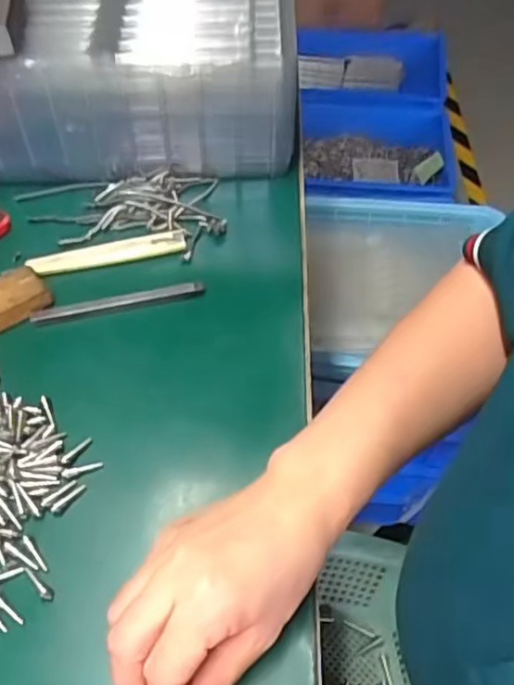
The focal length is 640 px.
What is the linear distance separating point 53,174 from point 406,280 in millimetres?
486

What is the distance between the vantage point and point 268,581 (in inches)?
11.22

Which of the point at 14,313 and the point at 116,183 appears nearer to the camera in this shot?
the point at 14,313

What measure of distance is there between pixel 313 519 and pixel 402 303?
55.5cm

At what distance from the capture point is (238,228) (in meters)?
0.555

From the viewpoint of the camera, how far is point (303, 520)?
311mm

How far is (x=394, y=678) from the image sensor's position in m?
0.440

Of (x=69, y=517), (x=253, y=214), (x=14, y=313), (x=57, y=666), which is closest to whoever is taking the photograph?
(x=57, y=666)

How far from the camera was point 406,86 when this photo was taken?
66.42 inches

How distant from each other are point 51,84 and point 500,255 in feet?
1.073

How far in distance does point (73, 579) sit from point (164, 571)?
0.280 ft

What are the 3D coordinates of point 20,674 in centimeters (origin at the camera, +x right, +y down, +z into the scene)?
(-12.0, 16.9, 30.7)

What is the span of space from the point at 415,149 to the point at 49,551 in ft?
4.691

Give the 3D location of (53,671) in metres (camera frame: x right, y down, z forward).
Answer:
(-0.104, 0.168, 0.309)

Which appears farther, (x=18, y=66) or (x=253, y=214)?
(x=253, y=214)

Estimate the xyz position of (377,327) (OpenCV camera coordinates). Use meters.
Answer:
(0.145, -0.016, 0.804)

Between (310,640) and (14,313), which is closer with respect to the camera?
(310,640)

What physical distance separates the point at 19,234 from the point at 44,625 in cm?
31.8

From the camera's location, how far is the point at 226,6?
1.726ft

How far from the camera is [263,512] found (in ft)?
1.006

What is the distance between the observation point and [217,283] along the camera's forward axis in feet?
1.628

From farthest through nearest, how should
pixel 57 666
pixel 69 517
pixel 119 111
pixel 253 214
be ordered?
1. pixel 253 214
2. pixel 119 111
3. pixel 69 517
4. pixel 57 666

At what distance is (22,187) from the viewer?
1.773ft
